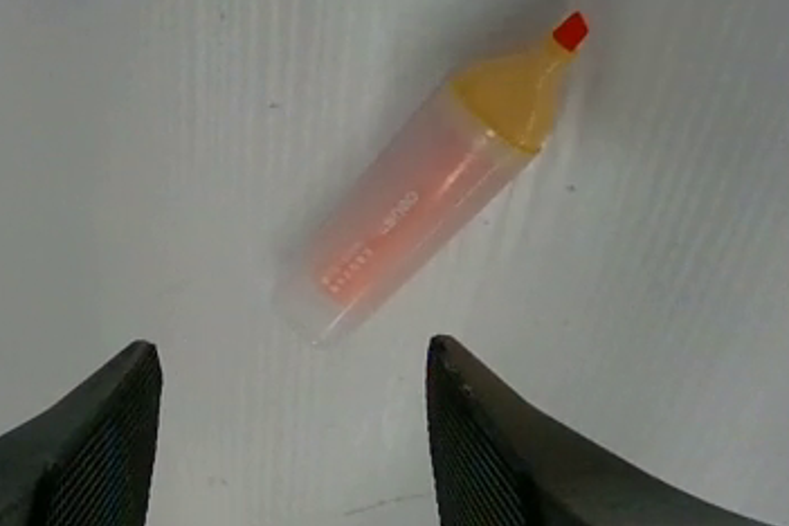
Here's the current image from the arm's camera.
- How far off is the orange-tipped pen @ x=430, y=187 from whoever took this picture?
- Around 19.0 centimetres
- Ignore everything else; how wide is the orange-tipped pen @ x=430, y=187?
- Around 2.3 centimetres
